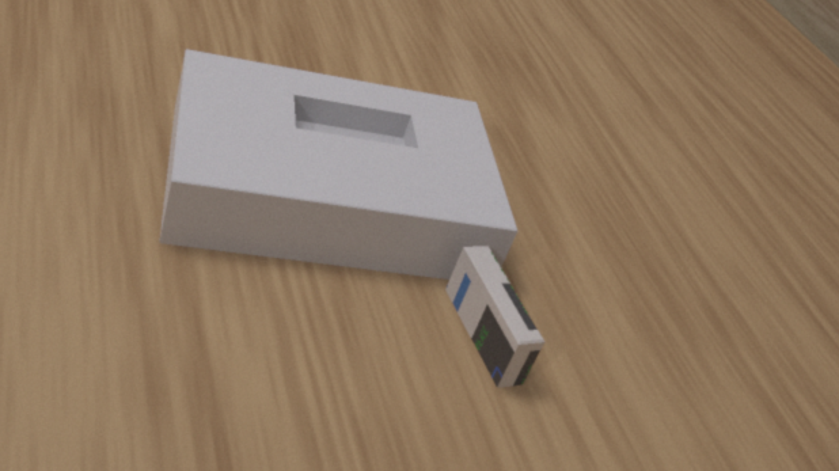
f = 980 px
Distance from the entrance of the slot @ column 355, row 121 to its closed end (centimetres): 1.3 cm
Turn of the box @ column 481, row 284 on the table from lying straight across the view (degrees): 68°
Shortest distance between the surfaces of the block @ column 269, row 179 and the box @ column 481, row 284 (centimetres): 0.5 cm
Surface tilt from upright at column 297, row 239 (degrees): 0°
